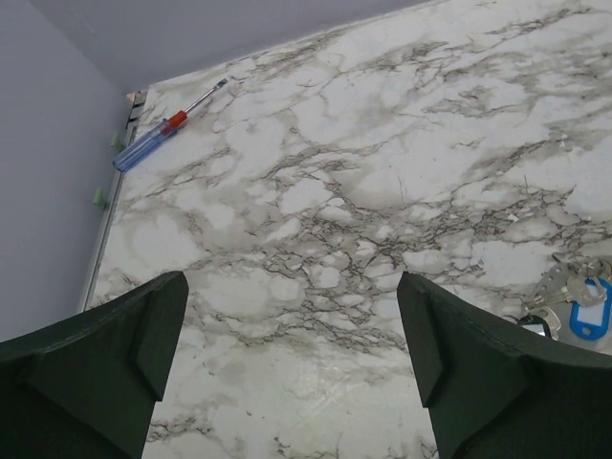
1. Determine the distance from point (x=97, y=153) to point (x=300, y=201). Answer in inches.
Roughly 13.7 in.
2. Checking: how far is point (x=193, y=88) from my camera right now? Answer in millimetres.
It's about 548 mm away.
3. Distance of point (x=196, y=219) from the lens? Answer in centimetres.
Looks like 44.0 cm.
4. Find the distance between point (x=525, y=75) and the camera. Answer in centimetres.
I'd say 38.0 cm.
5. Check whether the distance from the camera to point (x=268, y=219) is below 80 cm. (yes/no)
Yes
